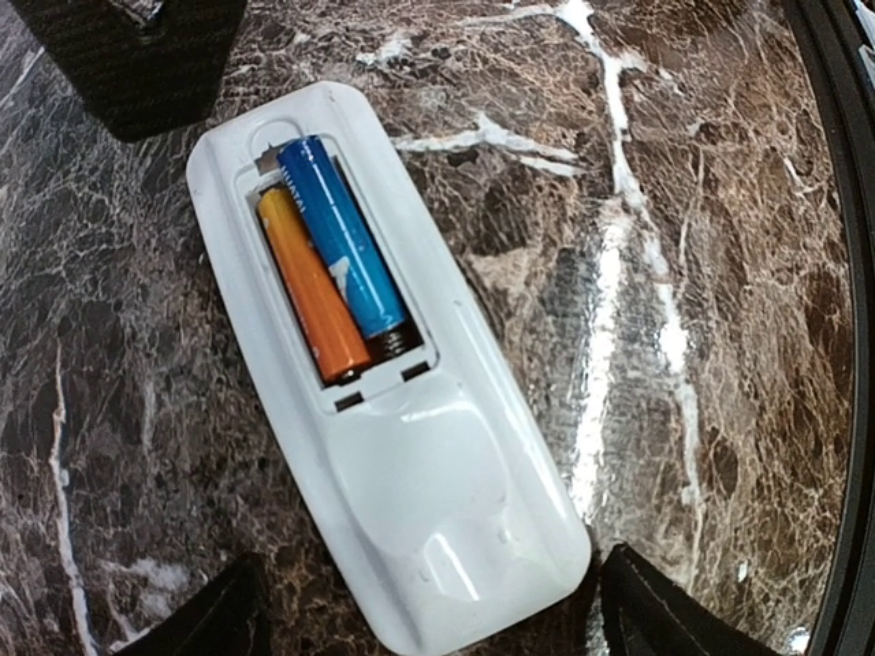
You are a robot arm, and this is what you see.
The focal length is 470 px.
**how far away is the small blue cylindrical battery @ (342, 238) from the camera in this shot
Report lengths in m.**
0.088 meters

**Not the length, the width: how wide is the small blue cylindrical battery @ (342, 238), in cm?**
1.0 centimeters

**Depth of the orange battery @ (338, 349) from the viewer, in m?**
0.086 meters

